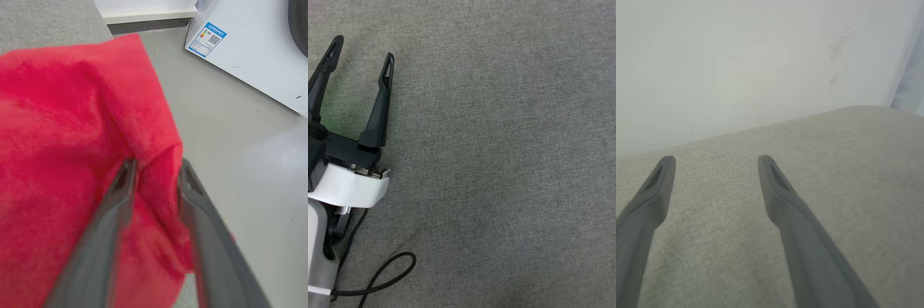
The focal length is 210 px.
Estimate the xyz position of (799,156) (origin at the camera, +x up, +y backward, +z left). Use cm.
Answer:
(-0.3, -26.2, -3.2)

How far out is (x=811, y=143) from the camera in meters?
0.300

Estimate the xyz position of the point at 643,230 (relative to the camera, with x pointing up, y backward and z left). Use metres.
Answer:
(-0.025, -0.061, 0.040)

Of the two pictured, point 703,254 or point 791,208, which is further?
point 703,254

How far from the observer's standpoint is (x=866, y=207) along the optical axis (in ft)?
0.646

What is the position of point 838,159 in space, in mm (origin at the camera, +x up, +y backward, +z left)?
(-6, -265, -76)

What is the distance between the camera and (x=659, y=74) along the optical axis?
0.348 metres

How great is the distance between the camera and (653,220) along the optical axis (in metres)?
0.069

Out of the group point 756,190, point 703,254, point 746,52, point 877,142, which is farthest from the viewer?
point 746,52

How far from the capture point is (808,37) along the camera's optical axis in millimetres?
550

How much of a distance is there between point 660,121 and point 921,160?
414mm

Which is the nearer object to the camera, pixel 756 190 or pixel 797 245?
pixel 797 245

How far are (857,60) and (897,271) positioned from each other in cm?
71.3

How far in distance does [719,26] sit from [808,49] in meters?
0.268

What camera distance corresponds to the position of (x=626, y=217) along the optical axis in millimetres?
60

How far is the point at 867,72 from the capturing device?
0.789 metres

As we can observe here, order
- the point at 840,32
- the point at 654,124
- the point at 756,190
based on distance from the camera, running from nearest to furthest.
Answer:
1. the point at 756,190
2. the point at 654,124
3. the point at 840,32

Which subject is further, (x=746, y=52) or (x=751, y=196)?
(x=746, y=52)

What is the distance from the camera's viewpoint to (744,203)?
178mm

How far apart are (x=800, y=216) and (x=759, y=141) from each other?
22.2 cm

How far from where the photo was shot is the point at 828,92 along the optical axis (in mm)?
702

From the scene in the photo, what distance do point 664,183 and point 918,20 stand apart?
3.547ft

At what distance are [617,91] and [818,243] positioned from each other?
1.278 ft
